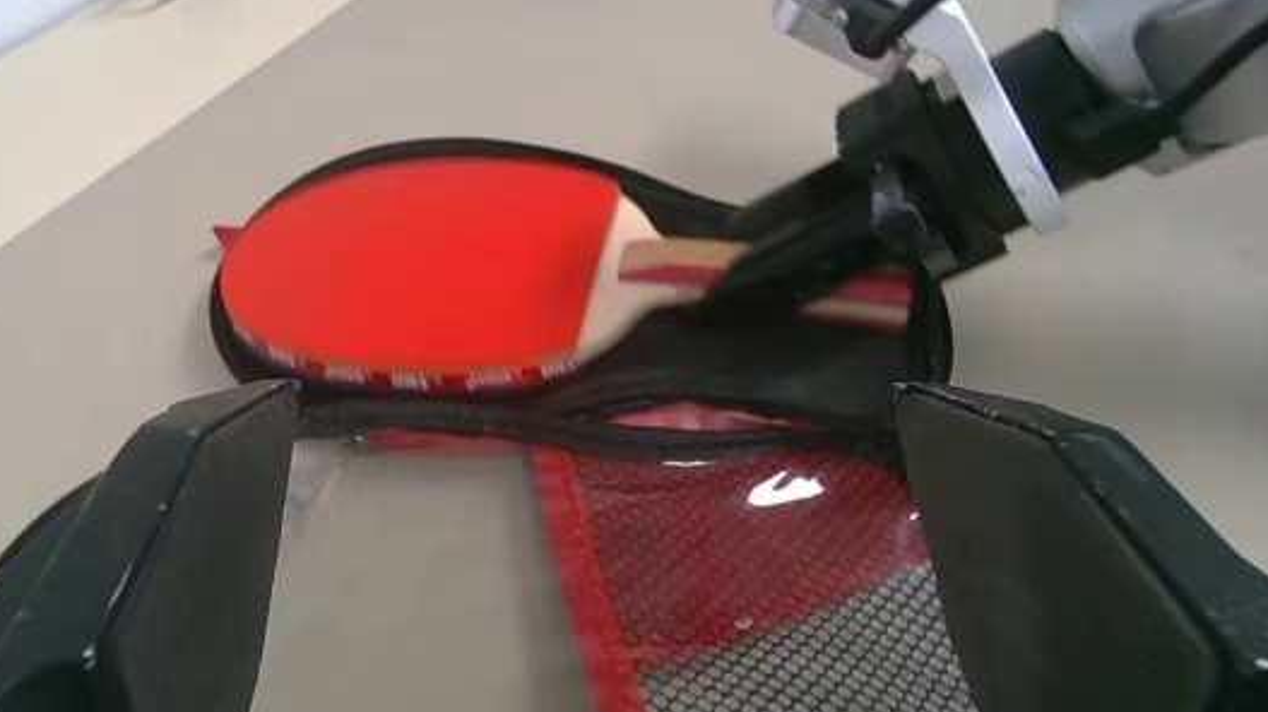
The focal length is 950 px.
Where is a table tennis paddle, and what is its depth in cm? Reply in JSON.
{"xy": [477, 241], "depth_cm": 35.4}
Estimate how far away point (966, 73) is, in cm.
24.7
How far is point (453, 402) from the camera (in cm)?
30.4
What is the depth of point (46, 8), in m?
0.70
